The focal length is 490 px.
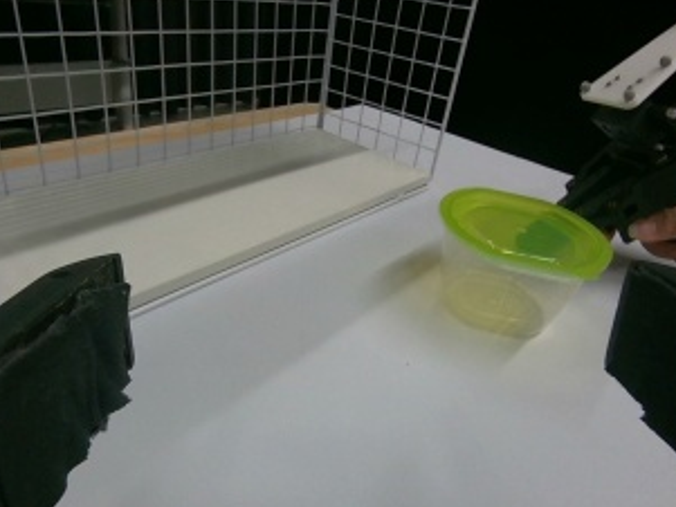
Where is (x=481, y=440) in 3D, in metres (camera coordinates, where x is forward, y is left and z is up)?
(0.234, -0.069, -0.090)

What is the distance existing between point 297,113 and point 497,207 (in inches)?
15.95

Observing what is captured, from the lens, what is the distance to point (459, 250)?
0.970 ft

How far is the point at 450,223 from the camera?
0.298 meters

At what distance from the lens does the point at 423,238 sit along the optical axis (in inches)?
15.95

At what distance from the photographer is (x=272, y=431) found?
221 mm

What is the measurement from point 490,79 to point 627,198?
512 millimetres

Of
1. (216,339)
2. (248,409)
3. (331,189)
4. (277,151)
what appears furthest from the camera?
(277,151)

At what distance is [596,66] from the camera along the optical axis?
69.8 centimetres

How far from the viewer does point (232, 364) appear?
0.252 metres

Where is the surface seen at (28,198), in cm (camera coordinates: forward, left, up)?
(33.4, 21.8, 3.9)

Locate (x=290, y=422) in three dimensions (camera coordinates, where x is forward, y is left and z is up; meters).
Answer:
(0.226, 0.022, -0.079)

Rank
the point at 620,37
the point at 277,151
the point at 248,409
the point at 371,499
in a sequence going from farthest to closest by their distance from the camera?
the point at 620,37
the point at 277,151
the point at 248,409
the point at 371,499

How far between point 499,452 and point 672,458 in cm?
9.0

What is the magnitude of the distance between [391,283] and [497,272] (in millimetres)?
79

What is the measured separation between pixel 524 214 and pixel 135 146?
332 millimetres

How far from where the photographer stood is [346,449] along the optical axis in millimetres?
218

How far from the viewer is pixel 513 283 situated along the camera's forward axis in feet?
0.939

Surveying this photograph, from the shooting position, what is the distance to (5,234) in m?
0.294

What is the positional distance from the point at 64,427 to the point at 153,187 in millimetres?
338

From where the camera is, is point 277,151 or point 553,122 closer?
point 277,151

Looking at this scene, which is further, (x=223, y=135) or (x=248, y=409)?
(x=223, y=135)
